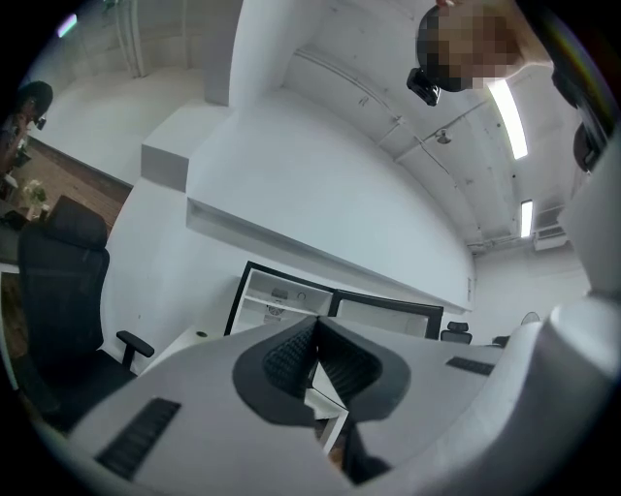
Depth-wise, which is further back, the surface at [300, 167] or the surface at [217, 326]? the surface at [300, 167]
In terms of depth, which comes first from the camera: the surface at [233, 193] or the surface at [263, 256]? the surface at [233, 193]
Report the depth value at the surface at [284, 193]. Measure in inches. 38.4 inches
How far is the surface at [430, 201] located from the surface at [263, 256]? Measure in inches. 103.7 inches
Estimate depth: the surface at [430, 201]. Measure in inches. 78.2 inches
